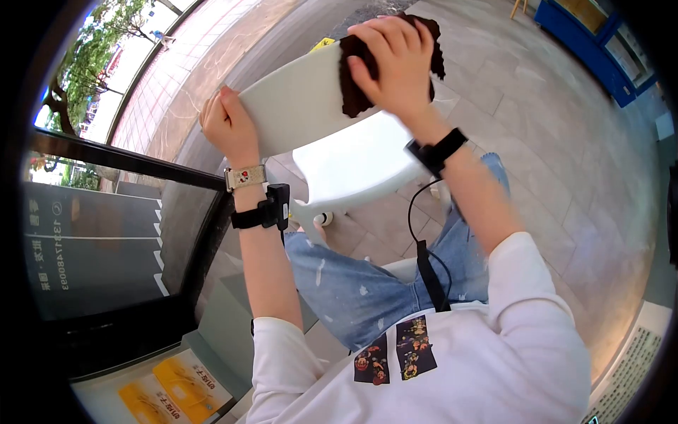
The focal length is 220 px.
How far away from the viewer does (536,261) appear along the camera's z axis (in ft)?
0.585

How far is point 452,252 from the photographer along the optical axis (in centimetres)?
45.3

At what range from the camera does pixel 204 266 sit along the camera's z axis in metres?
1.257

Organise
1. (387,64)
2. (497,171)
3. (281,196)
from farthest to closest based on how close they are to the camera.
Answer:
(497,171) → (281,196) → (387,64)

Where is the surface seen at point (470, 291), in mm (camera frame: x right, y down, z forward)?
(248, 161, 400)

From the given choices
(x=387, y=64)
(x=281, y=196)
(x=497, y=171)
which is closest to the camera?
(x=387, y=64)

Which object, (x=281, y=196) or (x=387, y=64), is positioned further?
(x=281, y=196)

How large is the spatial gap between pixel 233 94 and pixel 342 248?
91.1cm

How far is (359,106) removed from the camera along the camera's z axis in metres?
0.241

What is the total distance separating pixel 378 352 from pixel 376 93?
32.8 cm

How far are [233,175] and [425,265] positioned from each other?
0.432 meters

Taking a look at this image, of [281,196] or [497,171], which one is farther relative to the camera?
[497,171]

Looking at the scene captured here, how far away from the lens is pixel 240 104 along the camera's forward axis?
189 millimetres

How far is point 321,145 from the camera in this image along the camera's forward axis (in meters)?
0.646

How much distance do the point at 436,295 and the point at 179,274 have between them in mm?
1866

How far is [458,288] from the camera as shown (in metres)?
0.413

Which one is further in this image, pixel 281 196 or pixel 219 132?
pixel 281 196

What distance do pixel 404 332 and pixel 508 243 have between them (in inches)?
7.99

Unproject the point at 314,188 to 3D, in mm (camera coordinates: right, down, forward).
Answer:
(-105, -75, 552)

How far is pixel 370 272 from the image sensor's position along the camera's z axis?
0.517m

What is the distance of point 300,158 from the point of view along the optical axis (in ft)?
2.081

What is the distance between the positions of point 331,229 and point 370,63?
92.6 centimetres

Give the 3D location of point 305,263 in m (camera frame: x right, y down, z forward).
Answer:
(-0.124, 0.118, 0.530)
